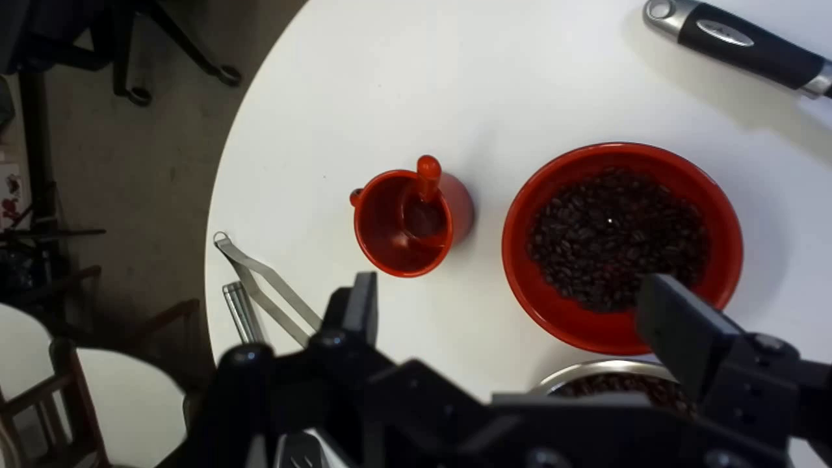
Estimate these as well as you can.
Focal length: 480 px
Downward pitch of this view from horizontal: 62 deg
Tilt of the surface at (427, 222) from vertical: 78 deg
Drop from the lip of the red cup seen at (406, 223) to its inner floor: 3.2 inches
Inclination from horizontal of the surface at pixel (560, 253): 6 deg
